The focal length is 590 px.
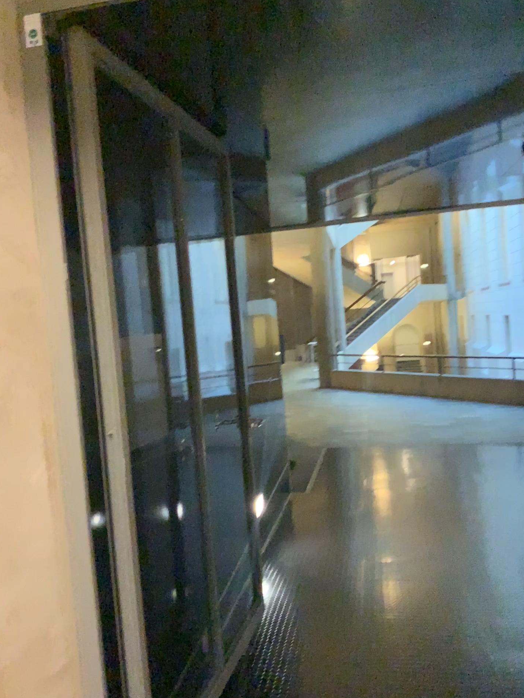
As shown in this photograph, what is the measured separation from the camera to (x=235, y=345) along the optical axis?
313 cm

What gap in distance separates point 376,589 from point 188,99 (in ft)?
9.43

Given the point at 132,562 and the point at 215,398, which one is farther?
the point at 215,398

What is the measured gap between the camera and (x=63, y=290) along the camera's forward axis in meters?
1.73

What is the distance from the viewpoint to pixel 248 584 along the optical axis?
11.3ft

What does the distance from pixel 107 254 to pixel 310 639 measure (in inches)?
87.9

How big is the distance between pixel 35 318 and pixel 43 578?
737 mm

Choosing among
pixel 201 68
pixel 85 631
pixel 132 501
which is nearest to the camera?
pixel 85 631

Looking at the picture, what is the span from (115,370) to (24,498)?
0.45 m

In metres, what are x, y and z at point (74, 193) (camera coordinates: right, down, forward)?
(-0.57, -0.47, 1.77)

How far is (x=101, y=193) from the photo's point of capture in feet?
6.00

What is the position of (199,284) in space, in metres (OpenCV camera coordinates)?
(-0.32, -0.33, 3.01)

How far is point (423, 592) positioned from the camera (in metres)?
3.37

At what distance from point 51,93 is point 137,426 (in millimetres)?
1254

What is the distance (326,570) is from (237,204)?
241 cm

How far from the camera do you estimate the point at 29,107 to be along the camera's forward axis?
5.42 ft

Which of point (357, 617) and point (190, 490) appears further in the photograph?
point (357, 617)

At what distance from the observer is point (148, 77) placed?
2.13 m

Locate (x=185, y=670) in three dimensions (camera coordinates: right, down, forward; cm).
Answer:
(-33, 139, 257)

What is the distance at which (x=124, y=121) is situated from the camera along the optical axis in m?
2.18

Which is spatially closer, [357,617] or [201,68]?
[201,68]

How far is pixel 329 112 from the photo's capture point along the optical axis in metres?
2.66

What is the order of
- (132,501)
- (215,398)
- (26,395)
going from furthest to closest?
(215,398) > (132,501) > (26,395)
